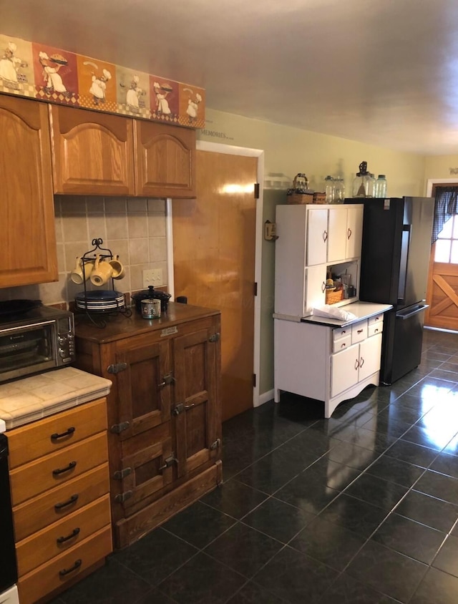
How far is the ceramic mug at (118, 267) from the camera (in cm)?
252.0
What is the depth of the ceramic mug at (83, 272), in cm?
243.2
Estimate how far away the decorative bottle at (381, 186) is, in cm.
475.4
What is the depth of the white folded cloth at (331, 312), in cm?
378.5
